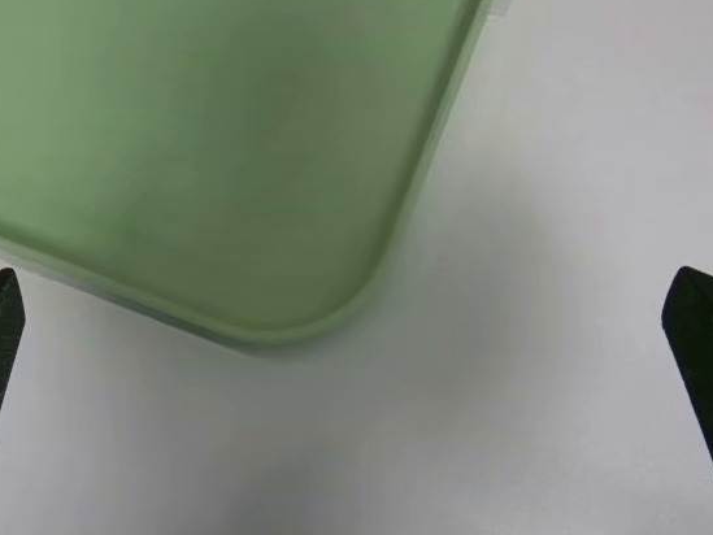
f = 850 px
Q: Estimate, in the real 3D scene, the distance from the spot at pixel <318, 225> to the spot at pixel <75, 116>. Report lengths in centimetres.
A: 7.9 cm
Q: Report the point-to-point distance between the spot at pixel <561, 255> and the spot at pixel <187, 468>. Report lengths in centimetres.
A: 11.7 cm
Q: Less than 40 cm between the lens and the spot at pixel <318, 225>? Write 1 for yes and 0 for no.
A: 1
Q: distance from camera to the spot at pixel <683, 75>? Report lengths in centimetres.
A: 24.0 cm
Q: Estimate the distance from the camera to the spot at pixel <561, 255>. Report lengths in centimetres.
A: 23.3 cm
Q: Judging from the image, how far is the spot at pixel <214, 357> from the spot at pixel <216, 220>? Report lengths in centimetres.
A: 3.9 cm
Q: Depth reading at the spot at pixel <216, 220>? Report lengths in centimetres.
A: 23.7 cm
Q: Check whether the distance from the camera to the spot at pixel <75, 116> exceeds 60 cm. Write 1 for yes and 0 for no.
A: 0
